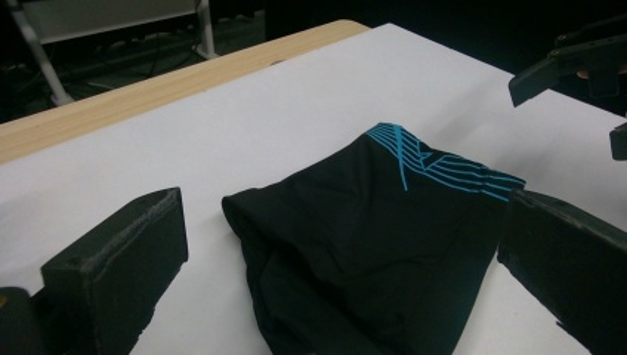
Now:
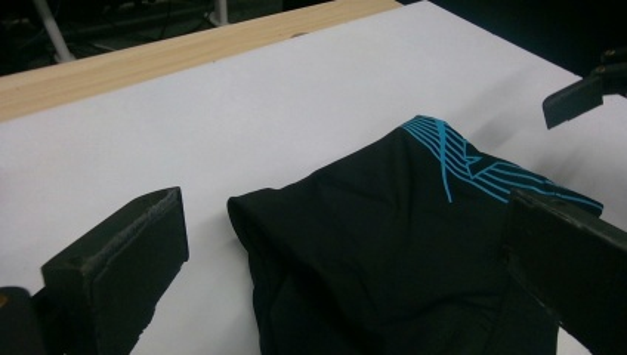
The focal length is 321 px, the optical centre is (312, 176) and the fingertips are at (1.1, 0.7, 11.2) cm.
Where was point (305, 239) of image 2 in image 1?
[285, 223]
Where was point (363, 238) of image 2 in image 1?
[331, 221]
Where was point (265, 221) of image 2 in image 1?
[252, 213]
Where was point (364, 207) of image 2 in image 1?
[333, 198]
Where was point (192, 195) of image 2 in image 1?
[193, 201]
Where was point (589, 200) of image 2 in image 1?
[515, 178]
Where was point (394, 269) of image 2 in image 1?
[356, 242]
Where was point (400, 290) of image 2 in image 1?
[361, 257]
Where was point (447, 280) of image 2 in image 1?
[399, 248]
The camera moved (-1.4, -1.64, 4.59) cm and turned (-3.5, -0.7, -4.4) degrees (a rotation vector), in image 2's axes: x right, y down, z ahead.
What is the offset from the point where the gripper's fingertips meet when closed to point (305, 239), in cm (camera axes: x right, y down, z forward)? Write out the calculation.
Match in image 1: (285, 223)
Lens distortion: small
Without the rotation = (285, 223) rotated by (3.5, 0.7, 4.4) degrees = (286, 201)
Disparity in y = 201 − 239 = -38 px
Pixels from centre = 201 − 176 = 25 px
Depth = (focal length × move down − pixels from centre × move ahead) / disparity = (321 × (-1.64) − 25 × 4.59) / (-38) = (-526.44 − 114.75) / (-38) = -641.19 / (-38) = 16.9 cm
Right of the camera = (x − centre x) × depth / focal length = (305 − 312) × 16.9 / 321 = -0.4 cm
Down from the camera = (y − centre y) × depth / focal length = (239 − 176) × 16.9 / 321 = 3.3 cm
Offset = (right, down, depth) − fingertips = (-0.4, 3.3, 16.9) − (1.1, 0.7, 11.2) = (-1.5, 2.6, 5.7) cm
Between the fingers? no
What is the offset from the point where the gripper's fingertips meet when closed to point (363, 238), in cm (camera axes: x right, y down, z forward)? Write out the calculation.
Match in image 1: (331, 221)
Lens distortion: small
Without the rotation = (331, 221) rotated by (3.5, 0.7, 4.4) degrees = (332, 203)
Disparity in y = 203 − 238 = -35 px
Pixels from centre = 203 − 176 = 27 px
Depth = (focal length × move down − pixels from centre × move ahead) / disparity = (321 × (-1.64) − 27 × 4.59) / (-35) = (-526.44 − 123.93) / (-35) = -650.37 / (-35) = 18.6 cm
Right of the camera = (x − centre x) × depth / focal length = (363 − 312) × 18.6 / 321 = 3.0 cm
Down from the camera = (y − centre y) × depth / focal length = (238 − 176) × 18.6 / 321 = 3.6 cm
Offset = (right, down, depth) − fingertips = (3.0, 3.6, 18.6) − (1.1, 0.7, 11.2) = (1.9, 2.9, 7.4) cm
Between the fingers? no
